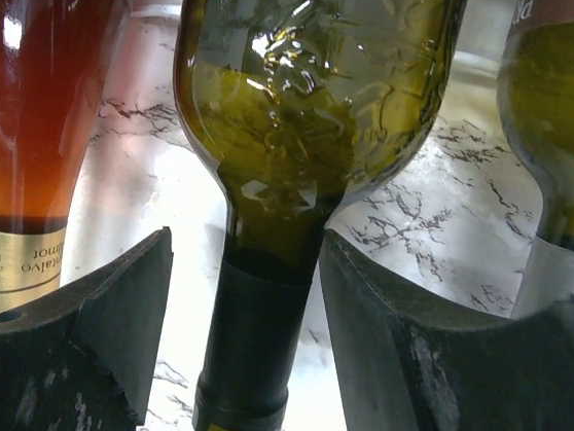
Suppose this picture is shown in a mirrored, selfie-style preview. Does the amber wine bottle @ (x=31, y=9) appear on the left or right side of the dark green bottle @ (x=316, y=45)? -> right
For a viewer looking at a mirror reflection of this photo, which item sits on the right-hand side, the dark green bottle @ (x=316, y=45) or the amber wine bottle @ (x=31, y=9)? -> the amber wine bottle
